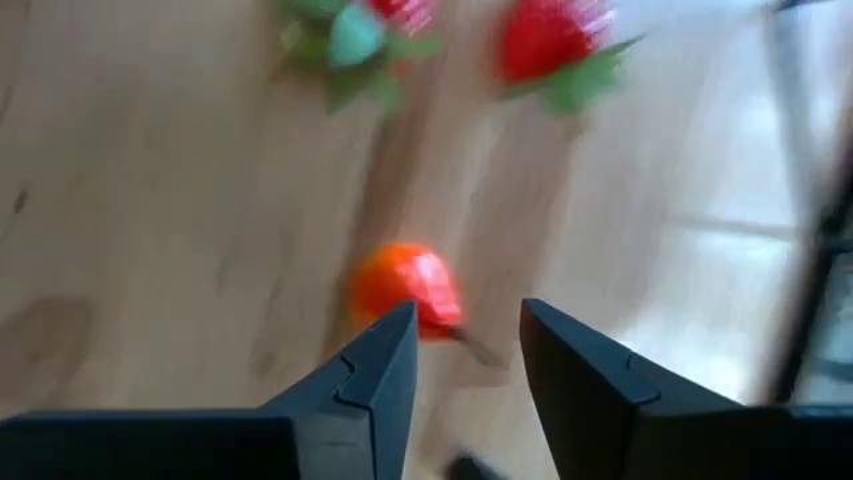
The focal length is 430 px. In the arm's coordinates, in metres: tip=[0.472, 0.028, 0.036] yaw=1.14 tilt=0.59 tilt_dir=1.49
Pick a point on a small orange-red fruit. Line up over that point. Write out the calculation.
Small orange-red fruit: at (401, 286)
Going straight down, the gripper lands at: (444, 297)
Gap right in the picture ≈ -0.012 m
Gap up in the picture ≈ 0.004 m
Picture right, in the arm's axes = (cos(yaw), sin(yaw)) = (cos(1.14), sin(1.14)) = (0.418, 0.909)
Picture up, in the arm's axes = (-sin(yaw), cos(yaw)) = (-0.909, 0.418)
Move = gap right × picture right + gap up × picture up = -0.012 × (0.418, 0.909) + 0.004 × (-0.909, 0.418) = (-0.009, -0.009) m
Target = tip + move = (0.472, 0.028) + (-0.009, -0.009) = (0.463, 0.019) m
Distance to move = √((-0.009)² + (-0.009)²) = 0.013 m
Lined up already (within 0.02 m)? 0.013 < 0.02, so yes
